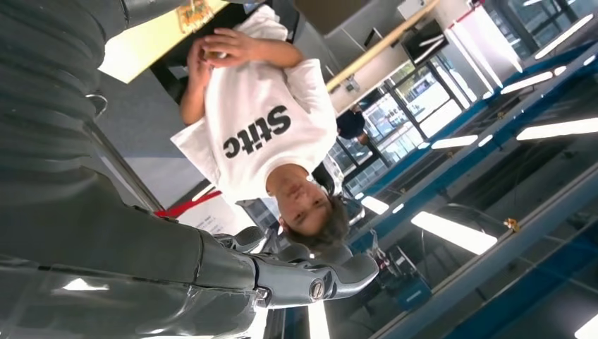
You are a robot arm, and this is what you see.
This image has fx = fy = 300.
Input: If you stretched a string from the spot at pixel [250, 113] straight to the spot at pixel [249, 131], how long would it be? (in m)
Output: About 0.059 m.
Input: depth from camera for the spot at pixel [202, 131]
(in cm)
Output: The spot at pixel [202, 131] sits about 102.3 cm away.
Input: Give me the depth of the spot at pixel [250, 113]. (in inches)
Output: Somewhere near 38.5 in.
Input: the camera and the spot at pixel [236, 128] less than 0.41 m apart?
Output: No
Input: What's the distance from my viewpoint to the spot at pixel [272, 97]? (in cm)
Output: The spot at pixel [272, 97] sits about 97.8 cm away.
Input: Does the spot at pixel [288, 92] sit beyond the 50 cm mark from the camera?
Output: Yes
